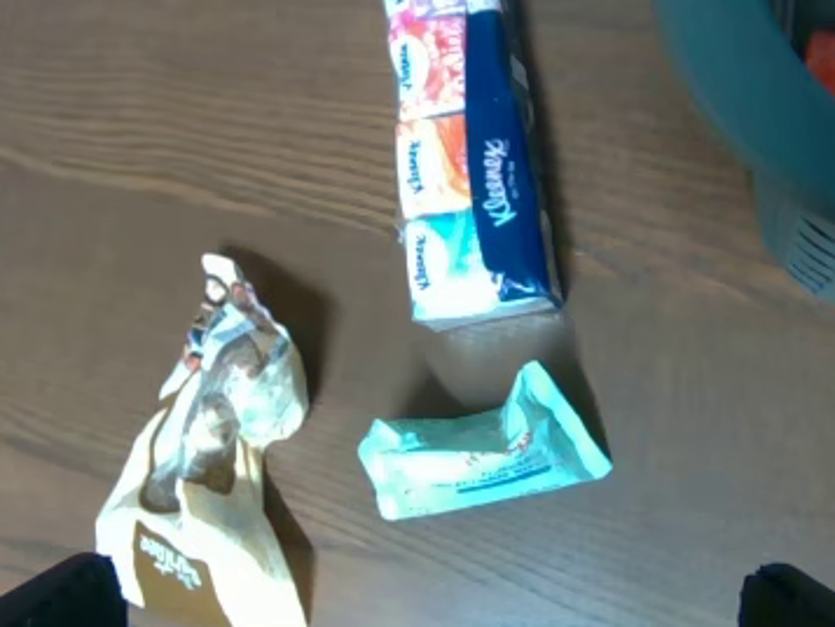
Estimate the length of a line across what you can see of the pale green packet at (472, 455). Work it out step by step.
Actual size ≈ 11.3 cm
Opposite edges: (377, 491), (576, 416)
Size in the image = sqrt((576 - 377)^2 + (491 - 416)^2) = 213 px
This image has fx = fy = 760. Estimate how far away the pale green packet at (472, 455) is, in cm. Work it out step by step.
Distance = focal length * actual size / size in the image = 760 * 11.3 / 213 = 40.3 cm
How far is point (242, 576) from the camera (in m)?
0.420
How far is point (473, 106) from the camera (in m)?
0.392
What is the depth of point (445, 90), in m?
0.398
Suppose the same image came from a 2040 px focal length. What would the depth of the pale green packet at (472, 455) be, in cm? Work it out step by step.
Distance = focal length * actual size / size in the image = 2040 * 11.3 / 213 = 108.2 cm
